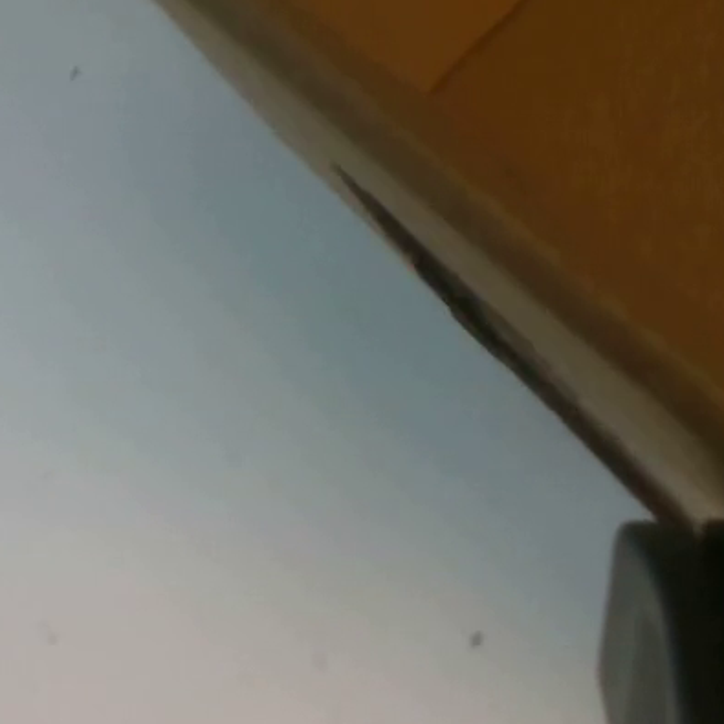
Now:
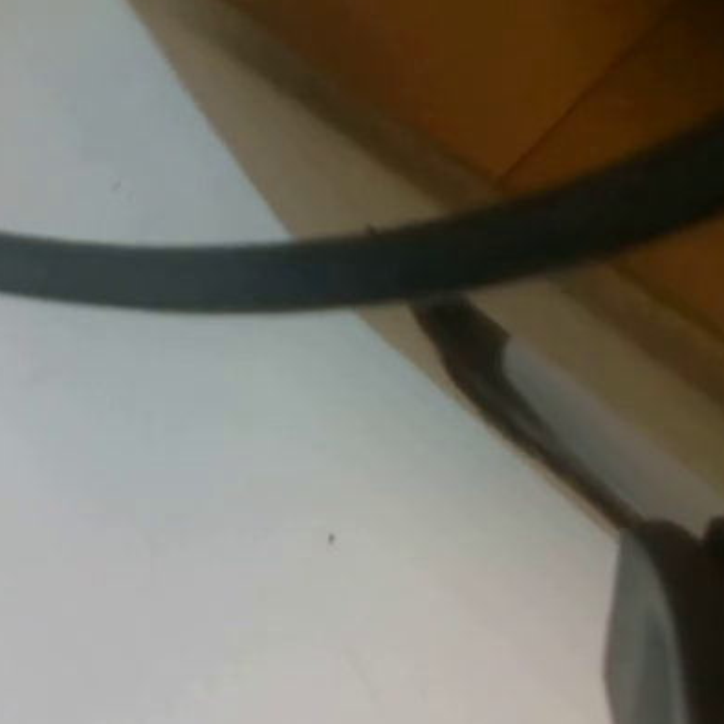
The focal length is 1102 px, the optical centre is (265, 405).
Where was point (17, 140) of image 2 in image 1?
out of view
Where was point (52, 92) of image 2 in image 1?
out of view
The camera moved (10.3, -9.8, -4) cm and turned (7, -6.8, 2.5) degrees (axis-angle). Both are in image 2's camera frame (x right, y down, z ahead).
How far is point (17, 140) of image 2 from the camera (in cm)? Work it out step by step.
Same point in image 1: out of view, so can't triangulate
Estimated depth ≈ 55.1 cm
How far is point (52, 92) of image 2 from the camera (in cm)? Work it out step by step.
Same point in image 1: out of view, so can't triangulate
Estimated depth ≈ 55.8 cm
